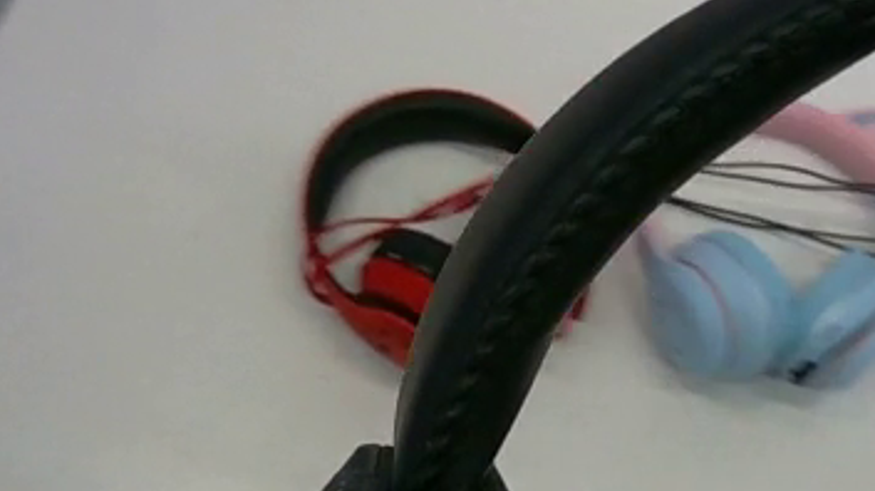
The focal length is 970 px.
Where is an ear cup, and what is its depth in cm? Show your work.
Position in the image: (720, 301)
Endpoints: (649, 316), (792, 296)
Size in the image = sqrt((792 - 649)^2 + (316 - 296)^2) = 144 px
Real size ≈ 8.1 cm
Depth = focal length * real size / size in the image = 970 * 8.1 / 144 = 54.6 cm
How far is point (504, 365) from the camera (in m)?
0.114
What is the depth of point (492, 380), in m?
0.114
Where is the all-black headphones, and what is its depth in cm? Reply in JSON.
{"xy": [819, 16], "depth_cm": 10.6}
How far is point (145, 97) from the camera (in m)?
0.624
